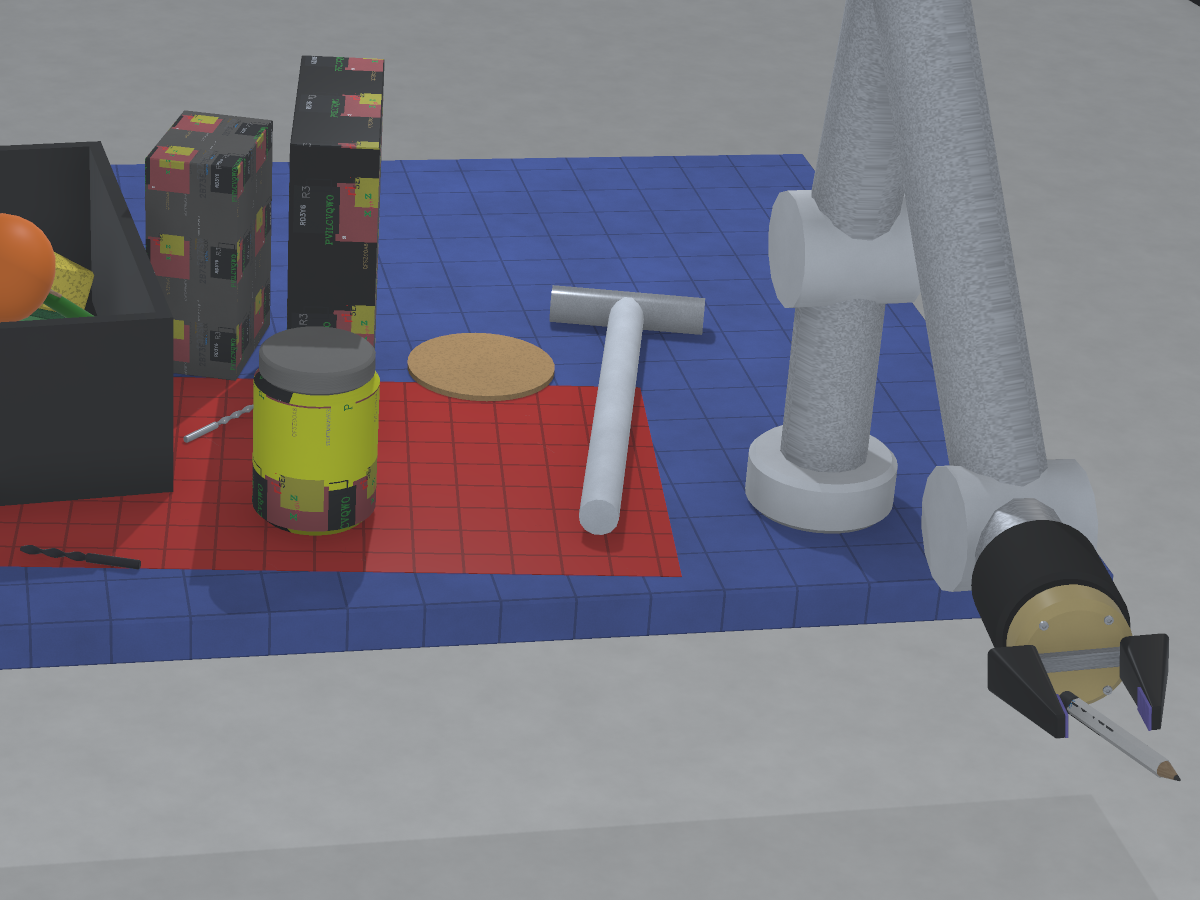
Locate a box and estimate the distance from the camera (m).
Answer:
(212,237), 1.888 m

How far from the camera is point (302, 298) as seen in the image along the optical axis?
1.809 m

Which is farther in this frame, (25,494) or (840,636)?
(840,636)

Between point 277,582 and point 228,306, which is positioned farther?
point 228,306

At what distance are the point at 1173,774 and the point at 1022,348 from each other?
0.330 meters

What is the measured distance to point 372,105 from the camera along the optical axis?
6.012 ft

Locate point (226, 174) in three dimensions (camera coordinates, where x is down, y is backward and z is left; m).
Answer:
(-0.181, -1.867, 0.245)

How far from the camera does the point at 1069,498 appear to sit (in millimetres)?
1607

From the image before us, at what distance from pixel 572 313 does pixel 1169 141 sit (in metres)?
3.055

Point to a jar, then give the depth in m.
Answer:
(315, 430), 1.710 m

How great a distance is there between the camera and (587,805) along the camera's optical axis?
297.4 cm

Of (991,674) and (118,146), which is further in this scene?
(118,146)

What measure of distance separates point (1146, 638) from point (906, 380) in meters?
0.561

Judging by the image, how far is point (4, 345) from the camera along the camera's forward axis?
1.709m

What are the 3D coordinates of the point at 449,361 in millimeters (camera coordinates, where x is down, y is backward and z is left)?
(-61, -1975, 104)

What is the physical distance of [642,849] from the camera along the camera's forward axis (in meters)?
2.909

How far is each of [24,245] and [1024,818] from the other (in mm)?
1547

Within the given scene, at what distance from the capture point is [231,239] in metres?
1.887

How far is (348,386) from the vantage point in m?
1.707
